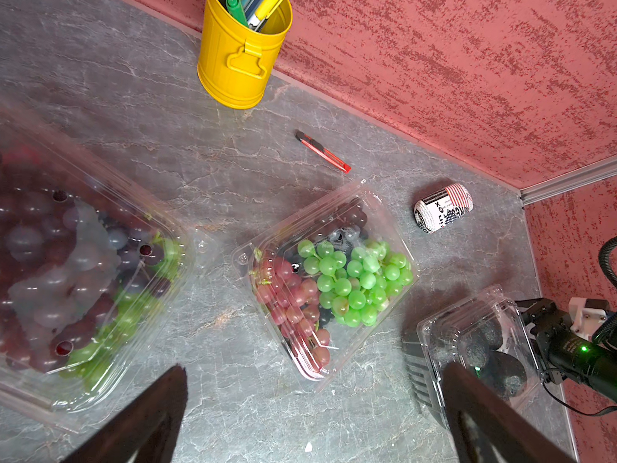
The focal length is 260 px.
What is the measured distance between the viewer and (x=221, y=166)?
0.335 m

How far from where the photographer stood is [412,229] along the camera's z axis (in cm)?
46.3

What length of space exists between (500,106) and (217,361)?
59.7cm

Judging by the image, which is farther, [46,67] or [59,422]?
[46,67]

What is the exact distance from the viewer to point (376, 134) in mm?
484

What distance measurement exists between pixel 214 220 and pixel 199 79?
18.4 cm

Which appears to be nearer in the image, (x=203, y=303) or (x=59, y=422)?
(x=59, y=422)

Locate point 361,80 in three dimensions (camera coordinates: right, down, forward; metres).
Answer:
(0.092, -0.244, 0.444)

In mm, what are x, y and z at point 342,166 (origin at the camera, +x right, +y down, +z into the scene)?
(55, -99, 419)

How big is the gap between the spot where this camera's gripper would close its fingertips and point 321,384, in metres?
0.258

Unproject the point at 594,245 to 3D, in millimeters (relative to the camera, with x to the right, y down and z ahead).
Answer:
(686, 31, 605)

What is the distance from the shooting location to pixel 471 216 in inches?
21.91

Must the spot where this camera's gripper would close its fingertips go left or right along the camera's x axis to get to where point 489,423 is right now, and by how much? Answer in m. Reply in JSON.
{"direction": "right", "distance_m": 0.047}

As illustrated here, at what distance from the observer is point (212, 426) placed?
262 mm

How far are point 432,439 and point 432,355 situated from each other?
0.140 m

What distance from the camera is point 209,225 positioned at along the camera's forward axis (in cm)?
31.0

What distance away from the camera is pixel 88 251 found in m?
0.193

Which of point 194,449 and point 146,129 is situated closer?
point 194,449

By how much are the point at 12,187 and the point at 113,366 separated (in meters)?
0.139

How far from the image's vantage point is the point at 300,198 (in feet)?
1.233

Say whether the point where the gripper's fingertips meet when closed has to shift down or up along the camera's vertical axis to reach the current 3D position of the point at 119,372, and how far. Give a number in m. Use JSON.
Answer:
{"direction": "down", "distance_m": 0.059}

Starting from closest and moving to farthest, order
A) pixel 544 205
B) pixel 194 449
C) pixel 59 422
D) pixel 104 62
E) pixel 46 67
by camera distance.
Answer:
pixel 59 422 → pixel 194 449 → pixel 46 67 → pixel 104 62 → pixel 544 205

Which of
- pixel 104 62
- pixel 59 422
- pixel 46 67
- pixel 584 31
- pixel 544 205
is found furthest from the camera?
pixel 544 205

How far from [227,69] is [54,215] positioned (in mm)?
223

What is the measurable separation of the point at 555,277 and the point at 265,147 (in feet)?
2.610

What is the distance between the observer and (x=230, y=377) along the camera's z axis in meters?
0.280

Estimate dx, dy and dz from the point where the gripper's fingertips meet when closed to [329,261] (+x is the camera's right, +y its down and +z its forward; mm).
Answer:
(21, -19, 186)
